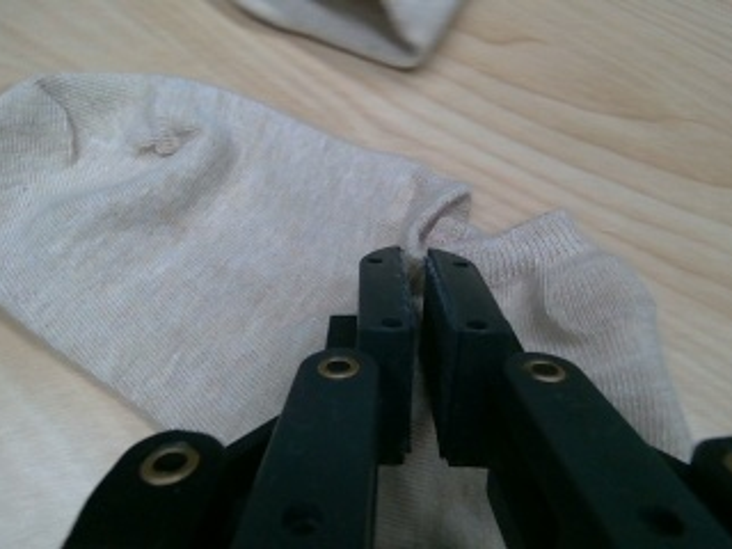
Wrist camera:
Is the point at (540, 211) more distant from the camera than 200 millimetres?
No.

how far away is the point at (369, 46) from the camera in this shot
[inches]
6.1 inches.

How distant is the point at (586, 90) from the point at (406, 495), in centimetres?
13.2 centimetres.

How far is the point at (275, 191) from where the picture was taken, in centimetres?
11.6 centimetres.

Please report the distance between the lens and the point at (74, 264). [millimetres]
99 millimetres.

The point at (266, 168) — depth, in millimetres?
120 millimetres.

